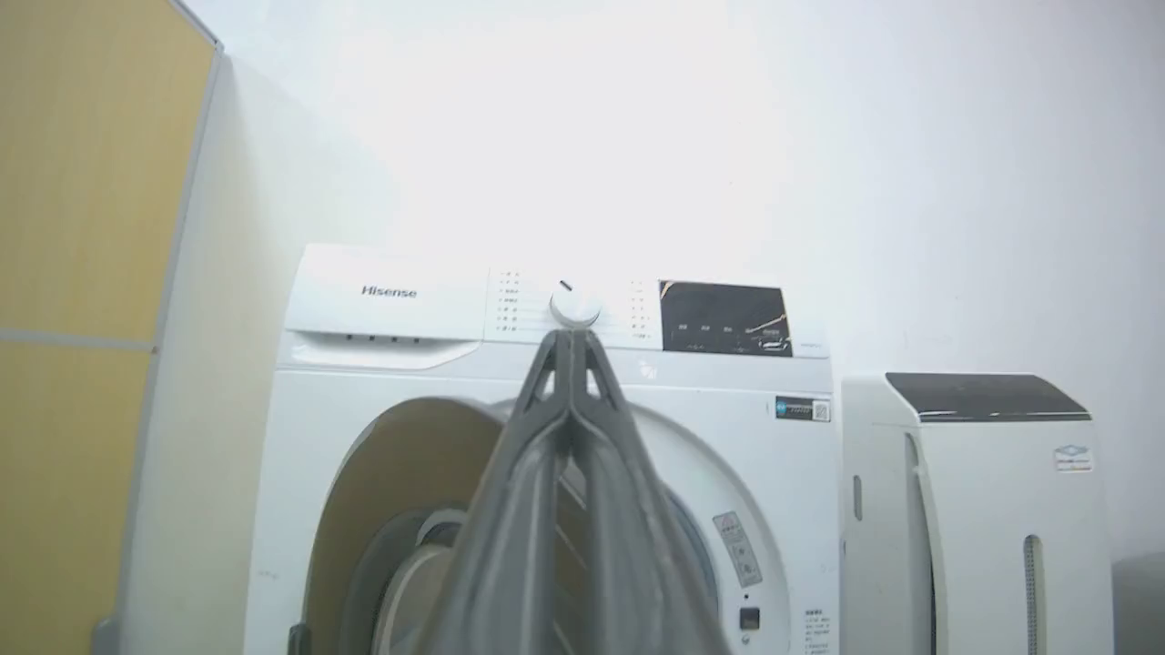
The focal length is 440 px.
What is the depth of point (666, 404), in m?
0.48
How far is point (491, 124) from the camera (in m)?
0.98
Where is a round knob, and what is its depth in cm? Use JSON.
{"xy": [575, 309], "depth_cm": 48.5}
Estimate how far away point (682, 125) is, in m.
1.00
